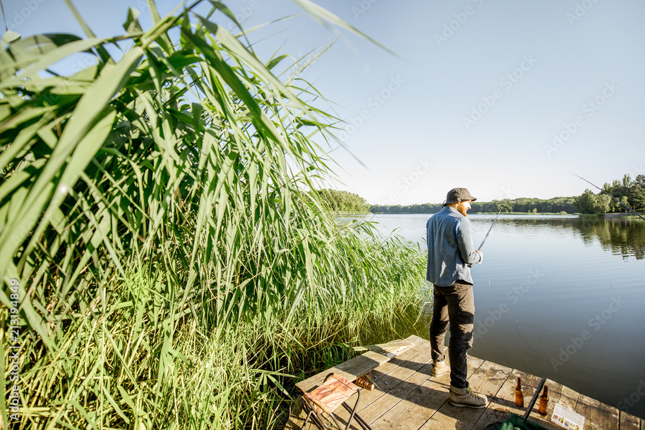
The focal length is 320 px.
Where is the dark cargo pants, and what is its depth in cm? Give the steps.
Position in the image: (460, 328)
Edges: (452, 284), (455, 386)
Size in pixels = √((455 − 452)² + (386 − 284)²) = 102 px
Actual size ≈ 82.6 cm
Distance from the camera = focal length × actual size ÷ size in pixels = 320 × 82.6 ÷ 102 = 259.1 cm
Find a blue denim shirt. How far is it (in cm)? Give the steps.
Position in the image: (450, 248)
Edges: (448, 206), (451, 284)
Size in pixels = √((451 − 448)² + (284 − 206)²) = 78 px
Actual size ≈ 65.5 cm
Distance from the camera = focal length × actual size ÷ size in pixels = 320 × 65.5 ÷ 78 = 268.7 cm
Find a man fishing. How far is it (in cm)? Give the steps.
Position in the image: (453, 293)
Edges: (451, 190), (456, 405)
Size in pixels = √((456 − 451)² + (405 − 190)²) = 215 px
Actual size ≈ 178.2 cm
Distance from the camera = focal length × actual size ÷ size in pixels = 320 × 178.2 ÷ 215 = 265.2 cm
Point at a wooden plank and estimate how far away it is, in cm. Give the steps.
Position in the image: (352, 367)
Edges: (298, 387), (420, 338)
Size in pixels = √((420 − 298)² + (387 − 338)²) = 131 px
Actual size ≈ 114.2 cm
Distance from the camera = focal length × actual size ÷ size in pixels = 320 × 114.2 ÷ 131 = 279.0 cm
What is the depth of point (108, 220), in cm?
130.8
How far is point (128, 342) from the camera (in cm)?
154.0
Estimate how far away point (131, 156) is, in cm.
137.7
